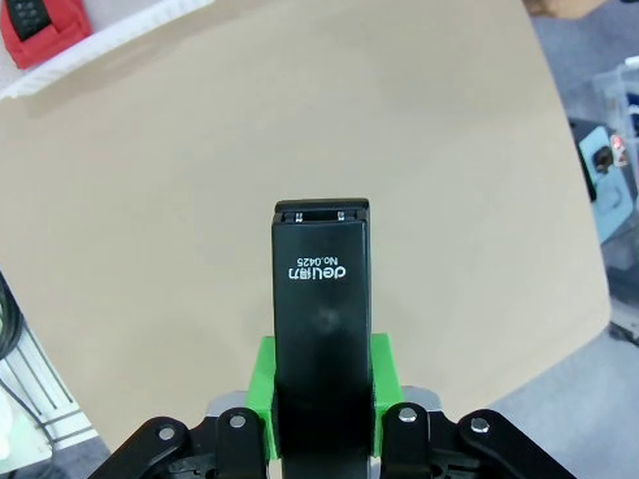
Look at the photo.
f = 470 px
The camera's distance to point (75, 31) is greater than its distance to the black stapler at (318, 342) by 19.8 cm.
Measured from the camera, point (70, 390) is 42.1 cm away.
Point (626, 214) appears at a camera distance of 103.9 cm.
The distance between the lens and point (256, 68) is 39.7 cm.
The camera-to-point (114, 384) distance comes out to 42.9 cm.
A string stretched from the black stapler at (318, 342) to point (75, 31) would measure 34.2 cm.
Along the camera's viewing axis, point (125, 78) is 37.9 cm out.
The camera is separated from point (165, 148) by 39.7 cm.
